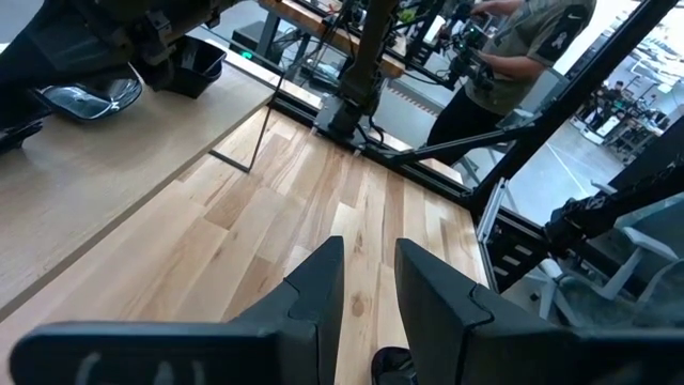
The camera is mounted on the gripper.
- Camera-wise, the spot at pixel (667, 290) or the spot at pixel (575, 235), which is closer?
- The spot at pixel (575, 235)
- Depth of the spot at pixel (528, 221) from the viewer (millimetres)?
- 926 mm
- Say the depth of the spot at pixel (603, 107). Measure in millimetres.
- 4247 mm
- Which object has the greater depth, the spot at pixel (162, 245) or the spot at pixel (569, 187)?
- The spot at pixel (569, 187)
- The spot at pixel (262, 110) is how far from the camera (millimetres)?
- 758 mm
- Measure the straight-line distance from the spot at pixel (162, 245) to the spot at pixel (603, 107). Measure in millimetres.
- 5274 mm
